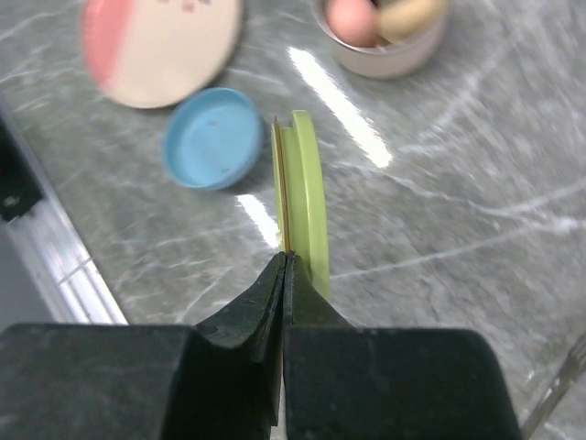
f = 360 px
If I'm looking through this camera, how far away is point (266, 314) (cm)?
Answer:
Around 8.6 cm
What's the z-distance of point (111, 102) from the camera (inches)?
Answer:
Around 17.4 in
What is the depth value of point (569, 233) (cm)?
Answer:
Around 31.5 cm
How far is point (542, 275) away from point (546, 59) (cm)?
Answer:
Around 19.5 cm
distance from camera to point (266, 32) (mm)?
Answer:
Around 390 mm
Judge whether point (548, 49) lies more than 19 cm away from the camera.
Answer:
Yes
